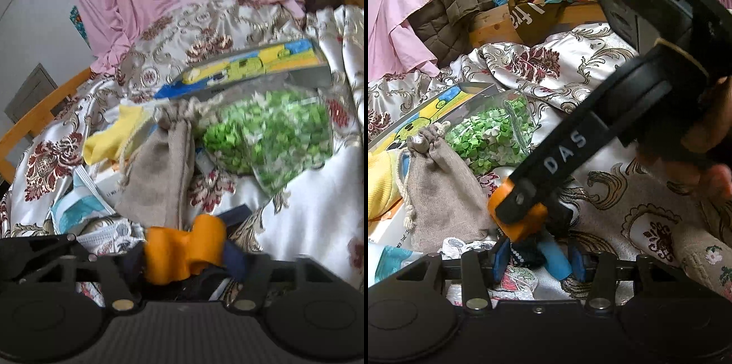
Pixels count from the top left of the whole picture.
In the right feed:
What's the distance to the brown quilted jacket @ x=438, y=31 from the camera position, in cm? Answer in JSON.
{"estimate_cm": 63.1}
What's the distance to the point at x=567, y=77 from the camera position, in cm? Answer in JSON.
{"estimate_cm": 41.8}
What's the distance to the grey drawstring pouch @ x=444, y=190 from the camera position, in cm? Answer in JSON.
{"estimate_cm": 19.6}
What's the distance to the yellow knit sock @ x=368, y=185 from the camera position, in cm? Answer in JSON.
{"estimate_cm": 14.8}
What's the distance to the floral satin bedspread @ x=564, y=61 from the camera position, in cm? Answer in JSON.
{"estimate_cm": 39.1}
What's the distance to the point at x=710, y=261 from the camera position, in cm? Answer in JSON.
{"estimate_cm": 11.1}
